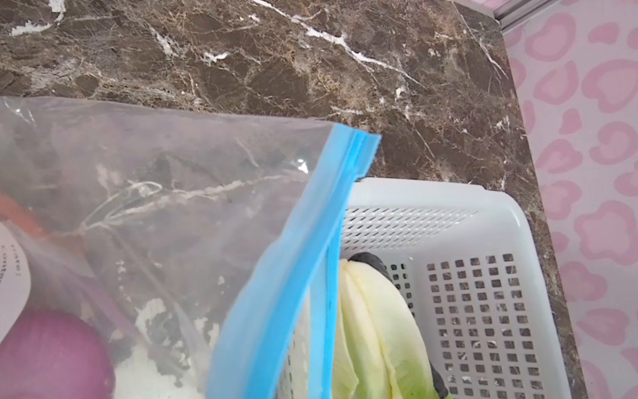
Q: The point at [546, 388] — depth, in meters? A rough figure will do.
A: About 0.37m
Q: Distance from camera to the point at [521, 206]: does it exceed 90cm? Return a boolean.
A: False
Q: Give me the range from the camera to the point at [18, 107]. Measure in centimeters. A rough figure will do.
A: About 23cm
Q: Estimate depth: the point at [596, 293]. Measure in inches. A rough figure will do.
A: About 28in
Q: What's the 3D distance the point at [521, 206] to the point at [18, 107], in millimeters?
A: About 645mm
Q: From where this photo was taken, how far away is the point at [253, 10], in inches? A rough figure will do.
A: About 15in
